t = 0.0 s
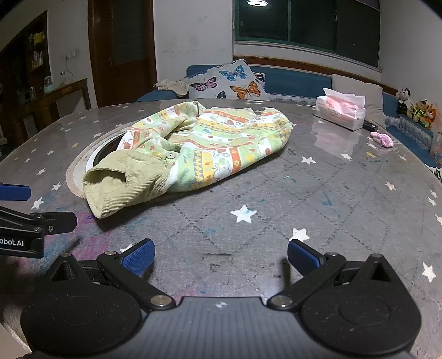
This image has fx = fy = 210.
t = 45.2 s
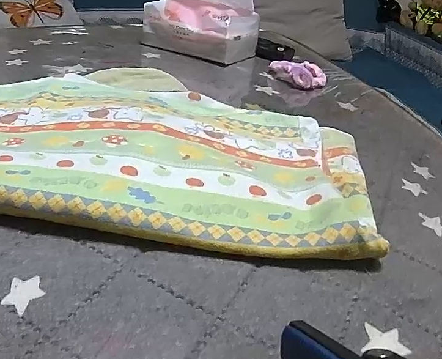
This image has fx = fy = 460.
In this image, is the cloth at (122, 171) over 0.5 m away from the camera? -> no
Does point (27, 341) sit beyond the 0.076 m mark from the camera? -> yes
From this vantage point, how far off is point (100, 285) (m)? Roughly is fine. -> approximately 0.20 m
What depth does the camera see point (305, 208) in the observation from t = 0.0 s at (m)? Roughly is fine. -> approximately 0.21 m
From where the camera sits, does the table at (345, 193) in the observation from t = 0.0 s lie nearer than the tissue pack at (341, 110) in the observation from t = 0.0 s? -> yes
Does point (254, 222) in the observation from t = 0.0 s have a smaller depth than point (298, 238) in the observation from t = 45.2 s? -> yes
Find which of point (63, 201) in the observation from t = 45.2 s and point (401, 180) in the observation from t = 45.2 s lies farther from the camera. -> point (401, 180) in the observation from t = 45.2 s
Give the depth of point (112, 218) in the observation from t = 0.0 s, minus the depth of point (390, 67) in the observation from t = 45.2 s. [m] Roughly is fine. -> -1.85 m
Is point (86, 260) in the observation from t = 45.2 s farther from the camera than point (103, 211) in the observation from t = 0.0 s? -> yes
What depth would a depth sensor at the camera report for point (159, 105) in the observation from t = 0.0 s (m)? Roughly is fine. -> approximately 0.57 m
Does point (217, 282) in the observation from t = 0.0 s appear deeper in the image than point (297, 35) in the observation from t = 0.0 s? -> no
